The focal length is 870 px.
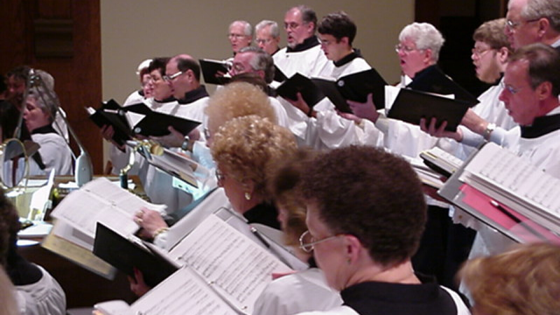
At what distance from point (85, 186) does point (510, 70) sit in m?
1.77

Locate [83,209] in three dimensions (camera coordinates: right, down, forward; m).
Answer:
(-0.73, 0.19, 3.22)

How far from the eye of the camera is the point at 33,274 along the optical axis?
276 centimetres

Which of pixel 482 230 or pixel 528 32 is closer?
pixel 482 230

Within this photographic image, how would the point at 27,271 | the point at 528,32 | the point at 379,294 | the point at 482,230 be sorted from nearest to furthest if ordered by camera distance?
the point at 379,294 → the point at 27,271 → the point at 482,230 → the point at 528,32

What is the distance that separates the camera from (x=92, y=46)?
29.8ft

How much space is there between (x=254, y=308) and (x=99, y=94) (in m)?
7.28

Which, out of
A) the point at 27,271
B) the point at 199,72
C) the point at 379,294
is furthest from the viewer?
the point at 199,72

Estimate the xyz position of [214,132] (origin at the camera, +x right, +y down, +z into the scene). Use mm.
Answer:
(-265, -103, 3508)

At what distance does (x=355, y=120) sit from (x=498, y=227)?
3002mm

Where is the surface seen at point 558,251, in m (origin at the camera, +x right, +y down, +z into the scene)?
(0.48, 0.16, 1.50)

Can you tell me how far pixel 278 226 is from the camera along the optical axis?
275cm

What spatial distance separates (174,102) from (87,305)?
2659mm

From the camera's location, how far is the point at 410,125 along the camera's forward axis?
201 inches

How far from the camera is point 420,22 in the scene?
10375 mm

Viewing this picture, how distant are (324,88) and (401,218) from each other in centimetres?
319

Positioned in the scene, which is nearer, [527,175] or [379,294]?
[379,294]

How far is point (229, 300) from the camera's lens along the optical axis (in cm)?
229

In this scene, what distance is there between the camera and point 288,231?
2.25 metres

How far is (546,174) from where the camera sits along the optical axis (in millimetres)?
2828

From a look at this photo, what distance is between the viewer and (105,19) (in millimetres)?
9336

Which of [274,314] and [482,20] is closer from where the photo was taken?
[274,314]

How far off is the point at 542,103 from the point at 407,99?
23.7 inches
